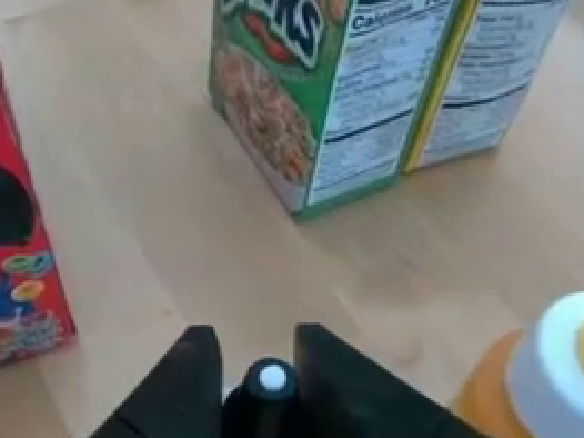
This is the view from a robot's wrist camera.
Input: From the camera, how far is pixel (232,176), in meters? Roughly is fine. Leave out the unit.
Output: 0.27
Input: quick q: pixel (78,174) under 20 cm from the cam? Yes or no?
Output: No.
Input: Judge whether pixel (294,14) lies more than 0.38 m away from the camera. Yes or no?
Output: No.
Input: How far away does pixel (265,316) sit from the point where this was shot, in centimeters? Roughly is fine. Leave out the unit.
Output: 23
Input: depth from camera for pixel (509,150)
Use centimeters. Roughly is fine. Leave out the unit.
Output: 30
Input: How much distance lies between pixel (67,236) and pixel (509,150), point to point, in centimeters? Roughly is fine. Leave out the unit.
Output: 17
